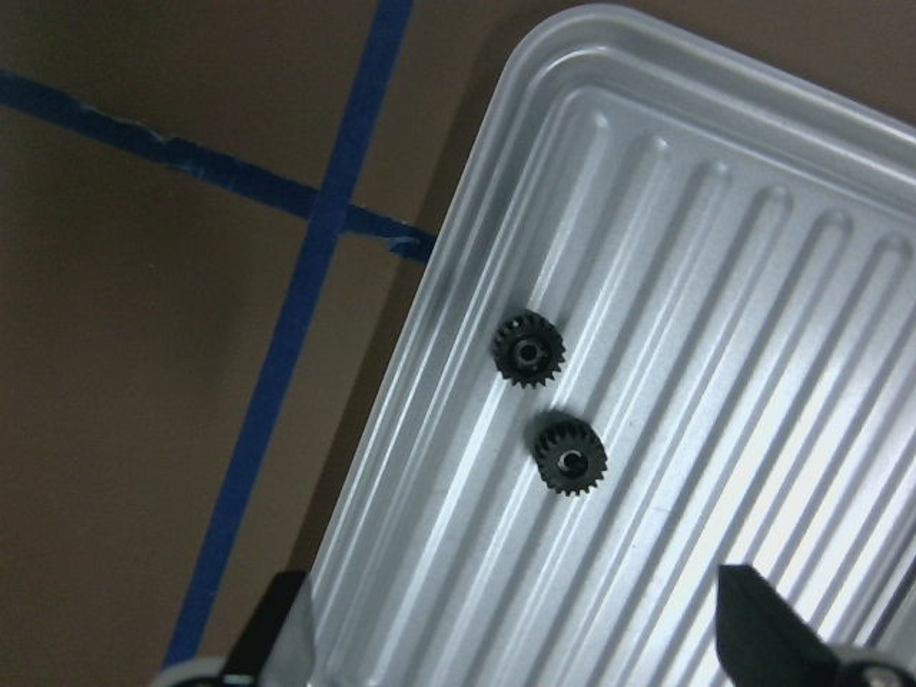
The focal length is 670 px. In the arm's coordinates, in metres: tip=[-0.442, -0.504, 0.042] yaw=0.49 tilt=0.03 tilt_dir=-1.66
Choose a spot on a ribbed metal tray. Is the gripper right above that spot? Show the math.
Ribbed metal tray: at (702, 211)
Where the gripper would land: (500, 501)
Gap right in the image ≈ 0.060 m
Gap up in the image ≈ 0.089 m
Image right, in the arm's axes = (cos(yaw), sin(yaw)) = (cos(0.49), sin(0.49)) = (0.882, 0.471)
Image up, in the arm's axes = (-sin(yaw), cos(yaw)) = (-0.471, 0.882)
Move = gap right × image right + gap up × image up = 0.060 × (0.882, 0.471) + 0.089 × (-0.471, 0.882) = (0.011, 0.107) m
Target = tip + move = (-0.442, -0.504) + (0.011, 0.107) = (-0.431, -0.397) m
Distance to move = √(0.011² + 0.107²) = 0.108 m
Lined up (within 0.02 m)? 0.108 ≥ 0.02, so no
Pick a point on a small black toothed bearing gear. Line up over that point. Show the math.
Small black toothed bearing gear: at (530, 349)
Where the gripper would land: (500, 501)
Gap right in the image ≈ 0.009 m
Gap up in the image ≈ 0.051 m
Image right, in the arm's axes = (cos(yaw), sin(yaw)) = (cos(0.49), sin(0.49)) = (0.882, 0.471)
Image up, in the arm's axes = (-sin(yaw), cos(yaw)) = (-0.471, 0.882)
Move = gap right × image right + gap up × image up = 0.009 × (0.882, 0.471) + 0.051 × (-0.471, 0.882) = (-0.016, 0.049) m
Target = tip + move = (-0.442, -0.504) + (-0.016, 0.049) = (-0.458, -0.455) m
Distance to move = √((-0.016)² + 0.049²) = 0.052 m
Lined up already (within 0.02 m)? 0.052 ≥ 0.02, so no
